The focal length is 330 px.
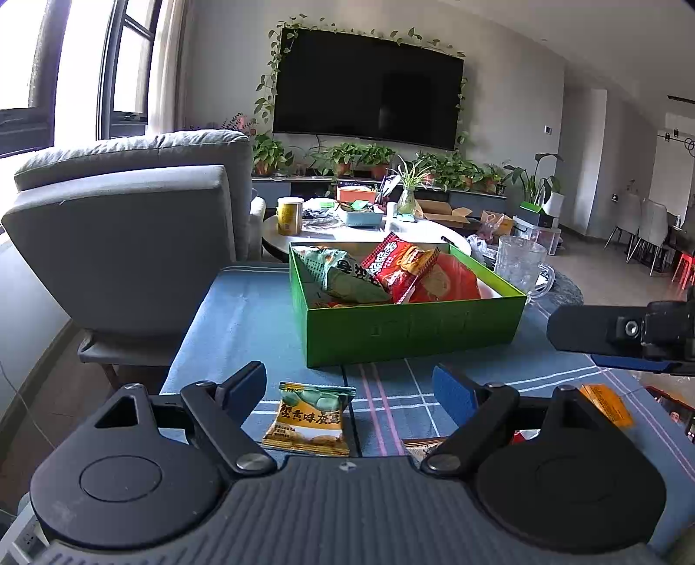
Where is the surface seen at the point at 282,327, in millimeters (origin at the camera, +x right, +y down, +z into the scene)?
(-80, 44, 399)

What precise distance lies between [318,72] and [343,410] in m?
2.651

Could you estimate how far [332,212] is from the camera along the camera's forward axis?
1249 mm

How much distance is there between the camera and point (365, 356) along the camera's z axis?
34.6 centimetres

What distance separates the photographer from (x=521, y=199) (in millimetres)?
2908

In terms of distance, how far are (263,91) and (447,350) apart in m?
2.562

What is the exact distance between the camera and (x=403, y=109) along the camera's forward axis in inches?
96.20

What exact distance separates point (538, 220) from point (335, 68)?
2.138 meters

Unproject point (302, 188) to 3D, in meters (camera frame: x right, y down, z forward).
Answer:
(-0.343, -0.800, 2.436)

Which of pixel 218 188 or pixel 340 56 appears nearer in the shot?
pixel 218 188

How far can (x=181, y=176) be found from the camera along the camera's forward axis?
1.621 ft

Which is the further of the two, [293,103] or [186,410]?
[293,103]

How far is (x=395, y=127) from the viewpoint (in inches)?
98.93

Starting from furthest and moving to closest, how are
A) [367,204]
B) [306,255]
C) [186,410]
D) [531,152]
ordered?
[531,152] > [367,204] > [306,255] > [186,410]

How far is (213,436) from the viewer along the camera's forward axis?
0.067 metres

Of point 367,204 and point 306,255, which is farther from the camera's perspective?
point 367,204

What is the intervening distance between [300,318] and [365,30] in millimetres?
2802

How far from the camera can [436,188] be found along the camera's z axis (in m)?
2.623

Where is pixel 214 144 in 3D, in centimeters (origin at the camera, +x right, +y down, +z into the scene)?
(-26.4, -29.3, 56.6)

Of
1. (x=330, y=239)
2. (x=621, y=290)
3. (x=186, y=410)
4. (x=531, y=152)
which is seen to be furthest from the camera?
(x=531, y=152)

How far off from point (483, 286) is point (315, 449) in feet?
1.129

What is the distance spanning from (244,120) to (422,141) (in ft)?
4.987

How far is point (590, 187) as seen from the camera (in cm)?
328.1
